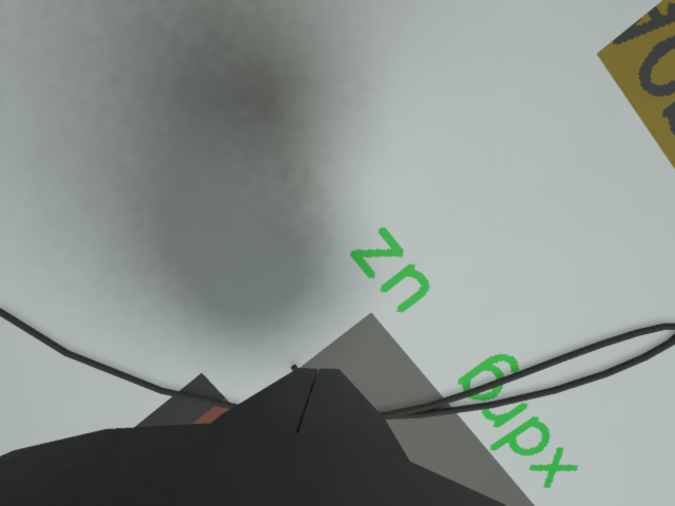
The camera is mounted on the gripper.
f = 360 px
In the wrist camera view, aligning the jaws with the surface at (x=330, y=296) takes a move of 0.001 m right and 0.012 m up.
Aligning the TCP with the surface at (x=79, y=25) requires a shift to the left.
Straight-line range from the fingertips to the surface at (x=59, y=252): 0.140 m.
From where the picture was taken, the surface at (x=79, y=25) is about 0.151 m away.
